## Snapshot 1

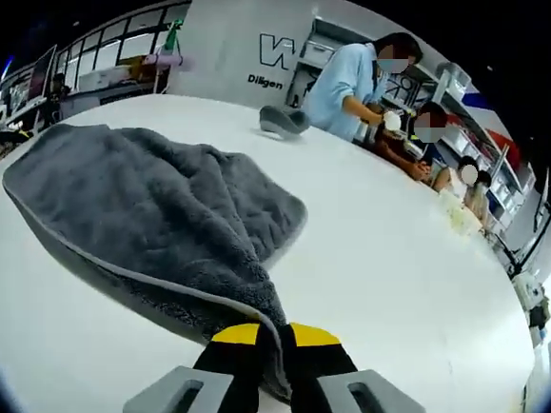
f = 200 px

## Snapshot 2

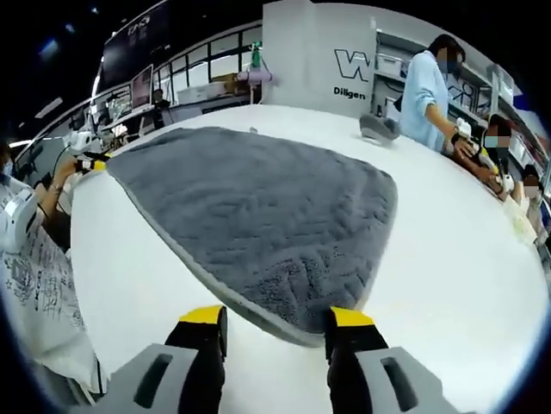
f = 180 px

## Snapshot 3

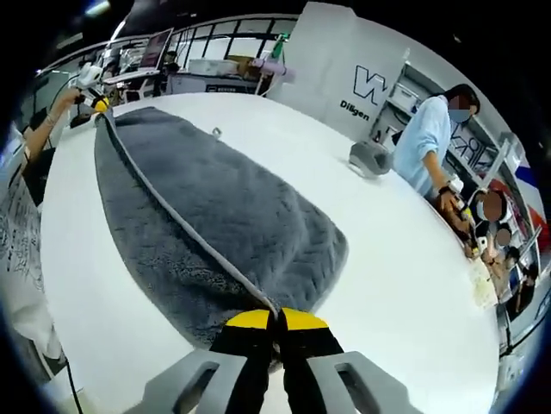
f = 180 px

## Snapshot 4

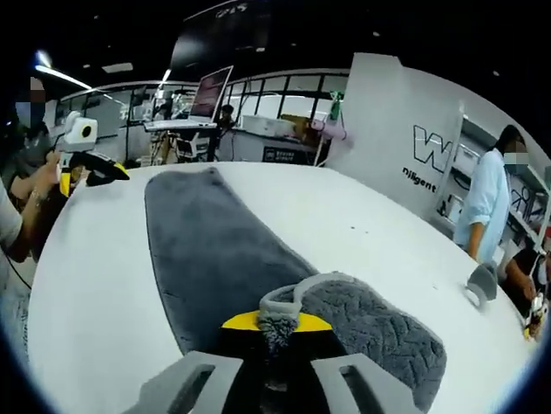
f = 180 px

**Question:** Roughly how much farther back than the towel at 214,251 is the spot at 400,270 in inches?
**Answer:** 3.0 in

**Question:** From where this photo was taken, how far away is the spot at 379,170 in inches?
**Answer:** 85.2 in

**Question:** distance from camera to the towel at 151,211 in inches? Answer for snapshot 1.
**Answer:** 6.9 in

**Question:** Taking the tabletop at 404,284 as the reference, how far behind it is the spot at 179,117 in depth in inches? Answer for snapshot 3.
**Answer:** 4.4 in

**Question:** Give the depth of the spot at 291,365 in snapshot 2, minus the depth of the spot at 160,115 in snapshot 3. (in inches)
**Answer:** -9.9 in

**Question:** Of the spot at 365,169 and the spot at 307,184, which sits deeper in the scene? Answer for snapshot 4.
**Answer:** the spot at 365,169

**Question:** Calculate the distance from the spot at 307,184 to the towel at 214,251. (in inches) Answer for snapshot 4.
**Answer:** 18.5 in

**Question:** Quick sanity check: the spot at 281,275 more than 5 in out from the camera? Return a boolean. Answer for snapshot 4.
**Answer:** true

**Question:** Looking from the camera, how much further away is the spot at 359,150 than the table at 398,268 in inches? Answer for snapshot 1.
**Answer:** 24.7 in

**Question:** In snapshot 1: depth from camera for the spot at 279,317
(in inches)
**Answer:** 4.2 in

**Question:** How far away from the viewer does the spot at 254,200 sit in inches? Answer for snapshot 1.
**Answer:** 9.5 in

